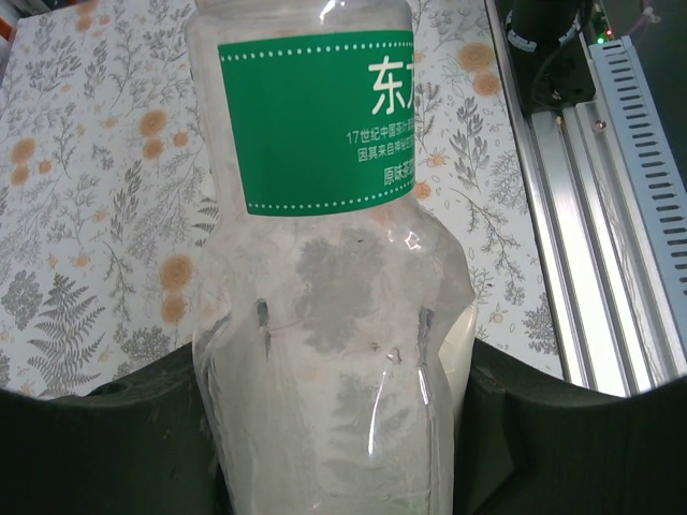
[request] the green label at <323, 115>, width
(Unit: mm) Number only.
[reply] 30
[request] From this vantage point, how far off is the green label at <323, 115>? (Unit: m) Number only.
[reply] 0.063
